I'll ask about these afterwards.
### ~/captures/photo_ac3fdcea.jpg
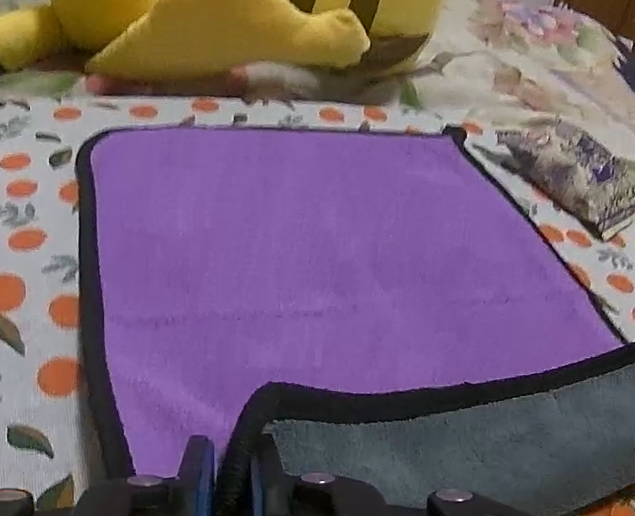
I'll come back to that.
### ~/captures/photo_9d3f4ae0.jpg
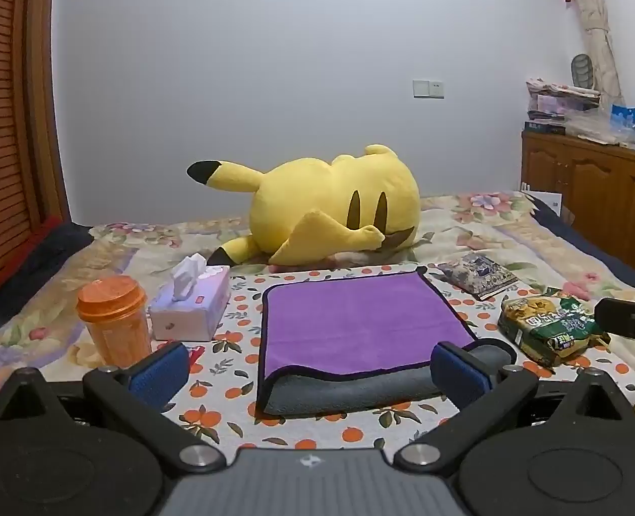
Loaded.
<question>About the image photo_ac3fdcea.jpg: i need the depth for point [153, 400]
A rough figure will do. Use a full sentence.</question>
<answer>The range from the camera to point [153, 400] is 0.23 m.</answer>
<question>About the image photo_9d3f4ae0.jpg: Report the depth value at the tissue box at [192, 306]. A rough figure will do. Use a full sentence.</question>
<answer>From the lens, the tissue box at [192, 306] is about 0.50 m away.</answer>
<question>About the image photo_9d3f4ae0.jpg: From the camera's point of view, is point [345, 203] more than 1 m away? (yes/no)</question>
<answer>no</answer>
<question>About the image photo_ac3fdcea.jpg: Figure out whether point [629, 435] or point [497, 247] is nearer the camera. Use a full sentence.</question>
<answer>Point [497, 247] and point [629, 435] differ in depth, and the closer of them is point [629, 435].</answer>
